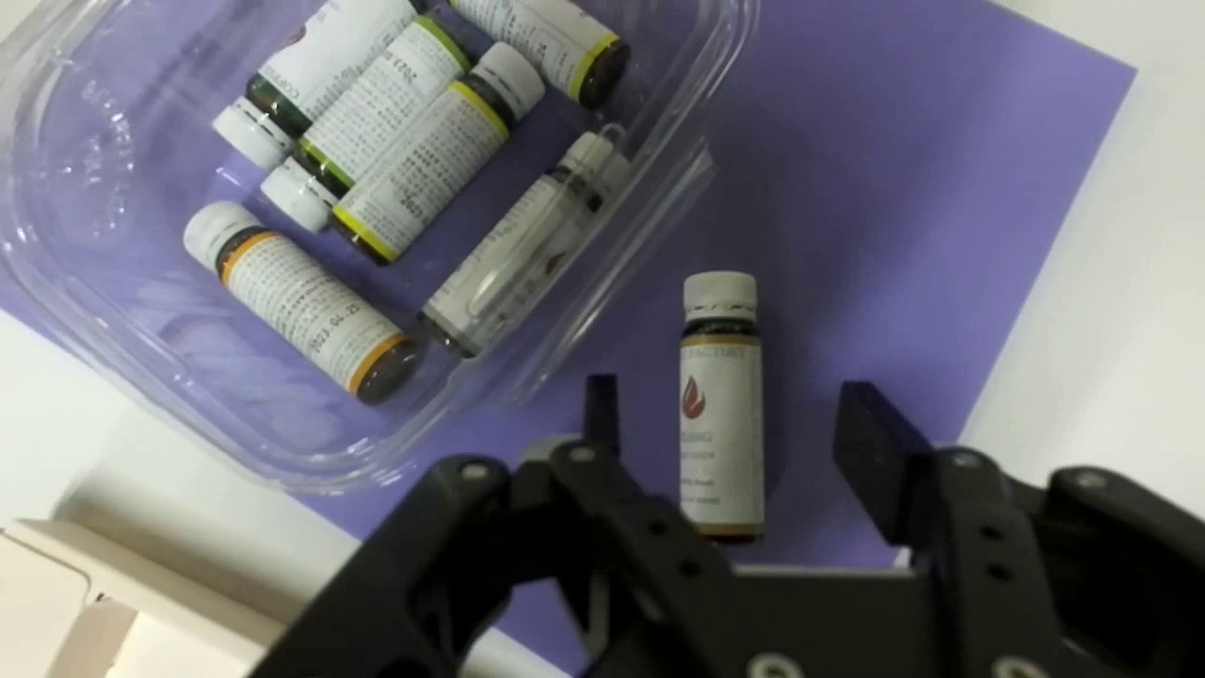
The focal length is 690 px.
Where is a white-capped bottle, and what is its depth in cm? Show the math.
Location: (724, 434)
Edge pixels: (722, 270), (722, 540)
Apparent size = 540 - 270 = 270 px
Actual size ~ 7.8 cm
Distance = focal length * actual size / apparent size = 690 * 7.8 / 270 = 19.9 cm
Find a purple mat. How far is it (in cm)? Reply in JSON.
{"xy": [904, 152], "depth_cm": 23.0}
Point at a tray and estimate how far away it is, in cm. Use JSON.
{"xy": [142, 604], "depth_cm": 19.7}
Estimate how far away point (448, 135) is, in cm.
21.1
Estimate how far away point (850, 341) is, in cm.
22.2
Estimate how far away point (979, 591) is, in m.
0.083
